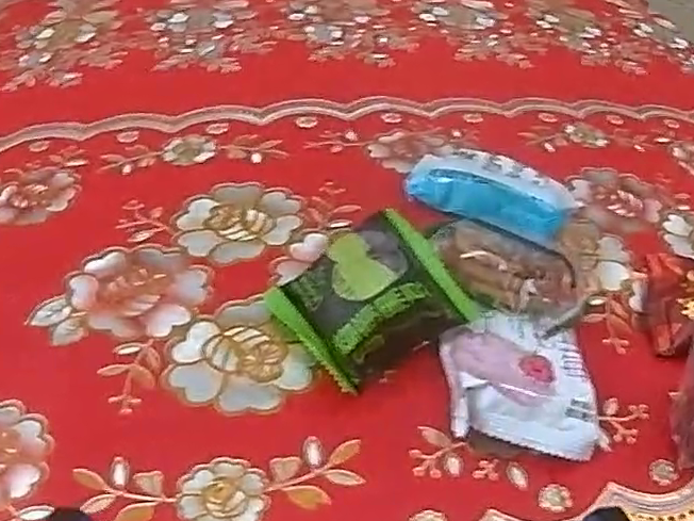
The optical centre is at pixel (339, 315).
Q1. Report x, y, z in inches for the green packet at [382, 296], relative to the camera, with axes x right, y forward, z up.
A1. 0.7, 9.1, 0.5

